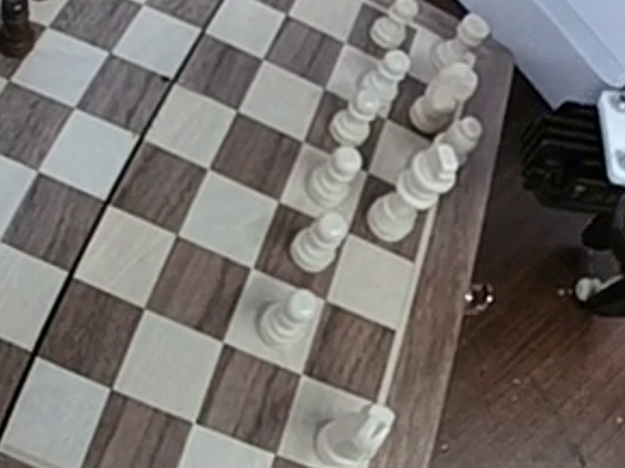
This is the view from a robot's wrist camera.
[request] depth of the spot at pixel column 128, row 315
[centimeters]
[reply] Approximately 24.3 centimeters.
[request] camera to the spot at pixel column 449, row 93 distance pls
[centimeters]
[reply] Around 29.7 centimeters.
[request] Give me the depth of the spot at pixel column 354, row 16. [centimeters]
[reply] The depth is 33.5 centimeters.
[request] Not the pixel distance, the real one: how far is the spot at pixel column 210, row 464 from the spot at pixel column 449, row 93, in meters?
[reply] The distance is about 0.175 meters.
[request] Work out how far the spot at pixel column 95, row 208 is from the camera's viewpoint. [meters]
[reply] 0.255 meters or so.
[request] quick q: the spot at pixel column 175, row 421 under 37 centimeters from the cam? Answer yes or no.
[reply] yes
